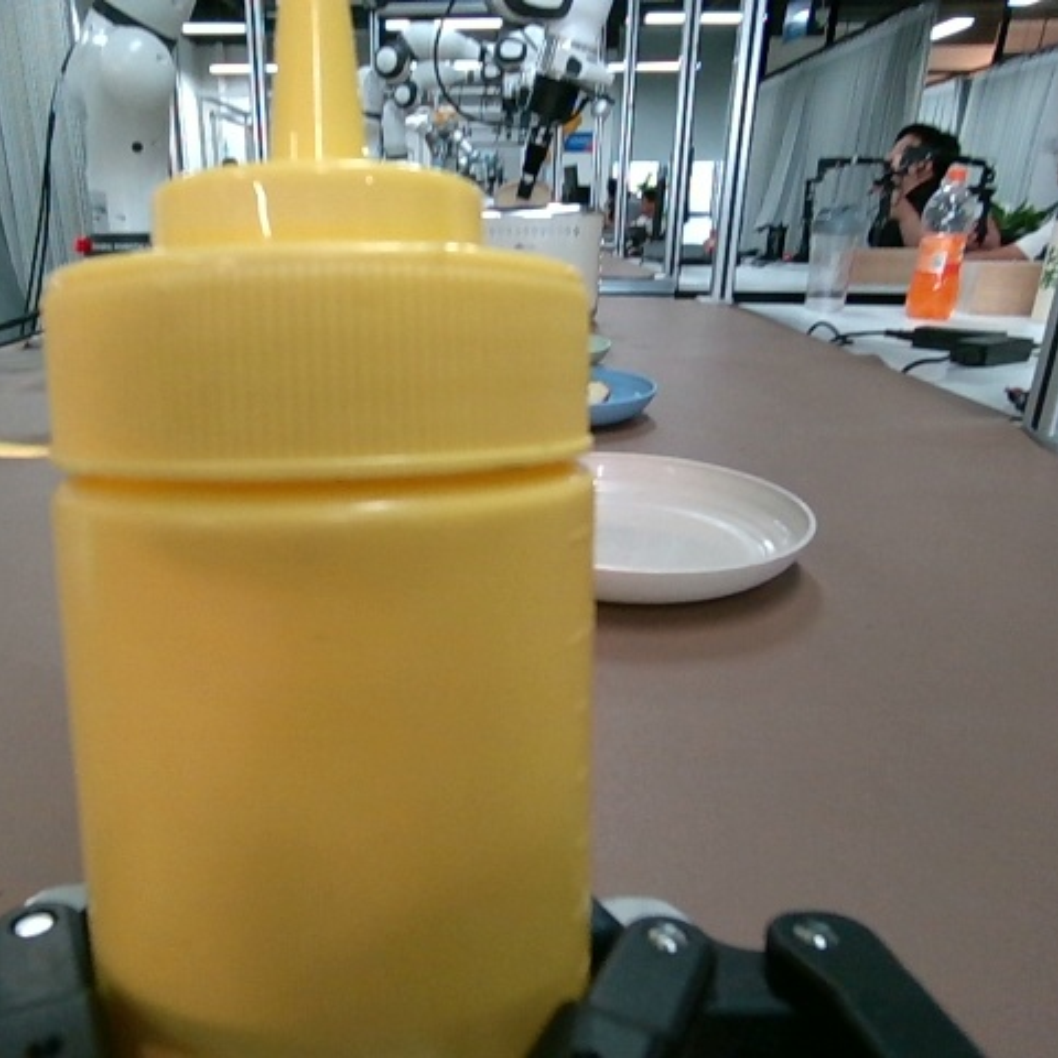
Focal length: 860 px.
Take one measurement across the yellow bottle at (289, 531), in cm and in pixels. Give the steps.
Actual size: about 5.3 cm
Edges: (56, 537), (592, 524)
Apparent size = sqrt((592 - 56)^2 + (537 - 524)^2) = 536 px
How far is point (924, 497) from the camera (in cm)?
54.9
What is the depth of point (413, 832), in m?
0.08
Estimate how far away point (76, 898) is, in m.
0.11
